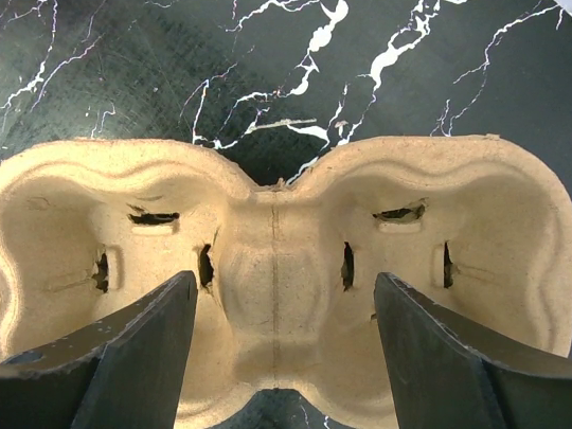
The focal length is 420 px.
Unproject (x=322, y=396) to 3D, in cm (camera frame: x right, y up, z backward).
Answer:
(1.3, -6.5, -14.7)

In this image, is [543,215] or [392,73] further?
[392,73]

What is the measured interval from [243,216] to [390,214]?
2.74 inches

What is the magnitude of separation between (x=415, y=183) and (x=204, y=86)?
123mm

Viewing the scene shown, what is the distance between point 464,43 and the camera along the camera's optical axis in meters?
0.211

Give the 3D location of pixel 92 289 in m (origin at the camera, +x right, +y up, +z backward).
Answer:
(-0.083, -0.033, -0.178)

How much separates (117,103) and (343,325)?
15.7 cm

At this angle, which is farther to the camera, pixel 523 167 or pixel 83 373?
pixel 523 167

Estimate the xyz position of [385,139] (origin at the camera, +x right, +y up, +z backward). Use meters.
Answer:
(0.033, 0.025, -0.141)

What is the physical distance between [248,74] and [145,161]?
94mm

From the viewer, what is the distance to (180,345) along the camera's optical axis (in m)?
0.126

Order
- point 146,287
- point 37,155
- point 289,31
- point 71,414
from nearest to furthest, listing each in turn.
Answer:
1. point 71,414
2. point 37,155
3. point 146,287
4. point 289,31

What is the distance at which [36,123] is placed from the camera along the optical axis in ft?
0.701

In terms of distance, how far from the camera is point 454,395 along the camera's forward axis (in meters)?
0.076

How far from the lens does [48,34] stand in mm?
210

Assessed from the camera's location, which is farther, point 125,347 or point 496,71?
point 496,71

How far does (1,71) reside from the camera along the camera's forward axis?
0.694 feet

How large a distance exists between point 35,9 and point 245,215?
16.4cm

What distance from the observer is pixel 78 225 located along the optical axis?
0.558 feet

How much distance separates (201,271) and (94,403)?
114 millimetres

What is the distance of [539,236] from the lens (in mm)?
146

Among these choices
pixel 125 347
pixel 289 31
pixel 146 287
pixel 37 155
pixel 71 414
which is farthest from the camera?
pixel 289 31

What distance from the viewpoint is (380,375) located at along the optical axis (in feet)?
0.527
